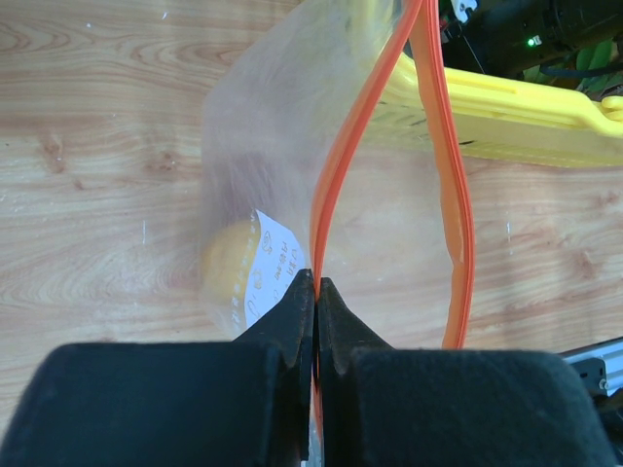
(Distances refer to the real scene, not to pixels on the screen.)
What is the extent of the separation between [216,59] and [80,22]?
0.116 meters

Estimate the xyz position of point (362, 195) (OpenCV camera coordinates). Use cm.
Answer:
(4.9, -4.6, 41.5)

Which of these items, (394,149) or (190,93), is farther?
(394,149)

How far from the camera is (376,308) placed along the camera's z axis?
423mm

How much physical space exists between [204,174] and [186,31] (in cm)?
13.5

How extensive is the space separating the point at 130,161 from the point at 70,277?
0.115 metres

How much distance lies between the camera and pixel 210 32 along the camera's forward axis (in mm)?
361

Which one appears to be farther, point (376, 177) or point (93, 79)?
point (376, 177)

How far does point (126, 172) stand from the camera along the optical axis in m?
0.340

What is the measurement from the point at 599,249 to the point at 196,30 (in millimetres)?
587

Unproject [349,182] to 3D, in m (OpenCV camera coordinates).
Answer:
(0.035, -0.059, 0.410)

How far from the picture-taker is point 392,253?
42.9 cm

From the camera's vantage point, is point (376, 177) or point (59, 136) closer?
point (59, 136)

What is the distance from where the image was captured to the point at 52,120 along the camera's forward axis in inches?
12.64

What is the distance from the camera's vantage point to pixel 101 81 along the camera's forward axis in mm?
332

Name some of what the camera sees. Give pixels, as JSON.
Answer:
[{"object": "red-orange zipper", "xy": [336, 164]}]

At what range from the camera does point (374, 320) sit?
423 millimetres

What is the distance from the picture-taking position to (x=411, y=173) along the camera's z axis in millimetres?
434
